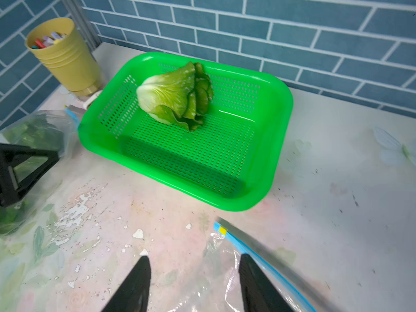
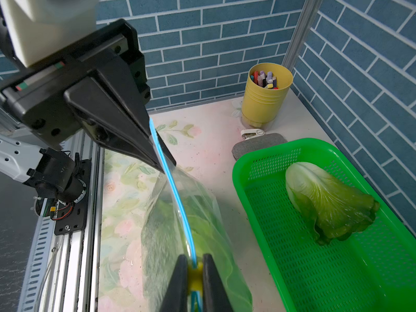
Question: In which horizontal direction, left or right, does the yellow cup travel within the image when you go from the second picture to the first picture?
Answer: Left

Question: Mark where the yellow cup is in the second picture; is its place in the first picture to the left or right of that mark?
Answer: Left

